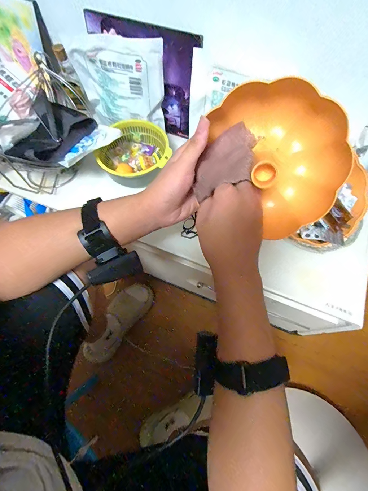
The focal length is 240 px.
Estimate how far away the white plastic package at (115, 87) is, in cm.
49.8
